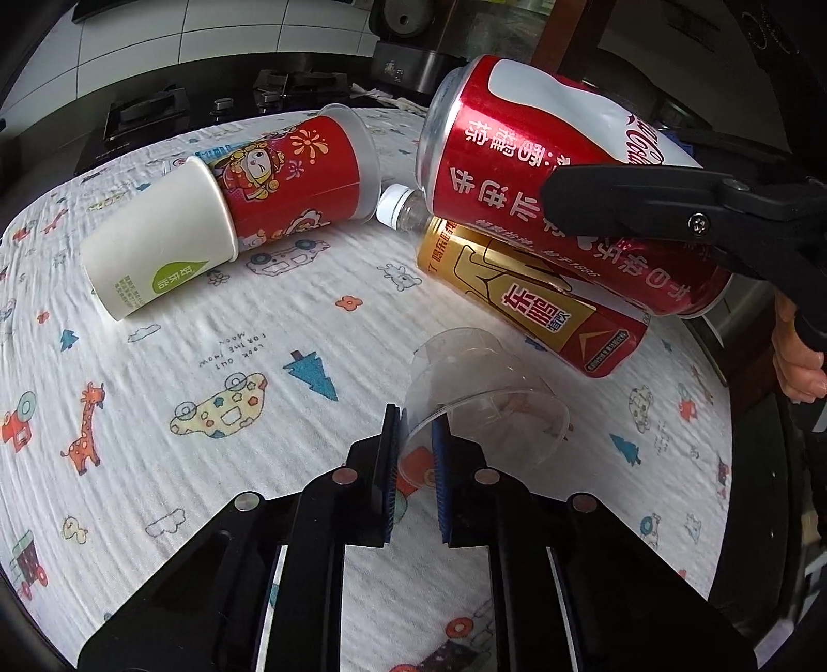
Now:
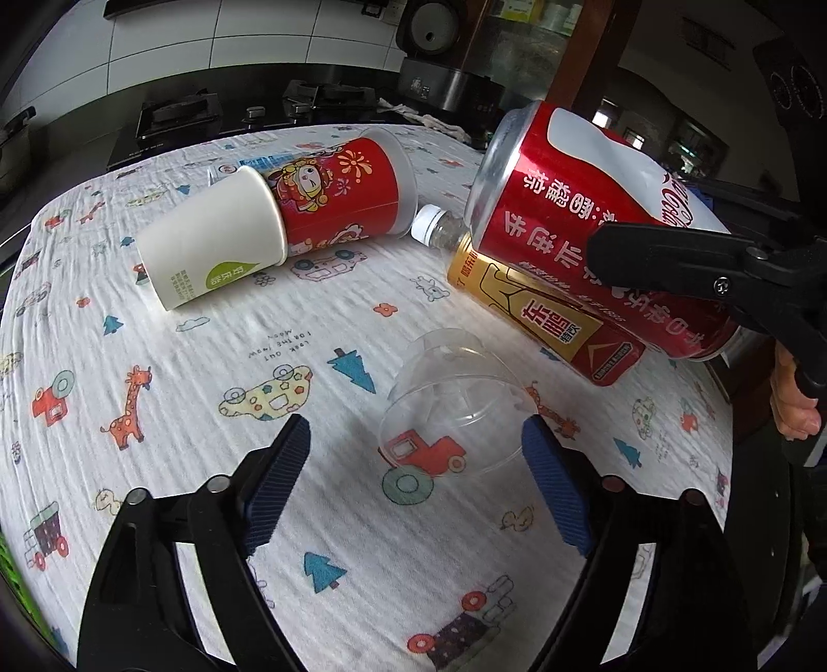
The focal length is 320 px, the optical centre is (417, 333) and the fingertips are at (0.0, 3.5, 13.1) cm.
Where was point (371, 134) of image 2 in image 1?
[330, 112]
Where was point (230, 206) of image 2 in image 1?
[174, 201]
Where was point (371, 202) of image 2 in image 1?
[328, 185]
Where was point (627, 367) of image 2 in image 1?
[624, 356]
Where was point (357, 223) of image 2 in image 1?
[314, 208]
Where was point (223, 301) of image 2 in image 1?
[174, 305]
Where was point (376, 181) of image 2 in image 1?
[333, 160]
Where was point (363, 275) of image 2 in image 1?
[324, 266]
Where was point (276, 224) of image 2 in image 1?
[223, 216]
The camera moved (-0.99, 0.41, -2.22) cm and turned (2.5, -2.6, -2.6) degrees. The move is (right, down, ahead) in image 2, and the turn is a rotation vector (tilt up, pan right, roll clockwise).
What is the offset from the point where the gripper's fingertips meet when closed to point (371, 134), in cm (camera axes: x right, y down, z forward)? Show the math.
Match in image 1: (330, 112)
Lens distortion: too large to triangulate
Depth: about 19.5 cm
Right of the camera: about -3.2 cm
Down from the camera: about -14.3 cm
From the fingertips = (right, down, depth) - fingertips = (-3.2, -14.3, 19.5) - (0.0, 3.5, 13.1) = (-3.2, -17.8, 6.4) cm
Between the fingers? no
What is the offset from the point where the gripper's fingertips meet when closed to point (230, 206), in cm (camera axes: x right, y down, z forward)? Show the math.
Match in image 1: (174, 201)
Lens distortion: too large to triangulate
Depth: about 14.4 cm
Right of the camera: about -10.3 cm
Down from the camera: about -7.0 cm
From the fingertips = (right, down, depth) - fingertips = (-10.3, -7.0, 14.4) - (0.0, 3.5, 13.1) = (-10.3, -10.5, 1.3) cm
Between the fingers? no
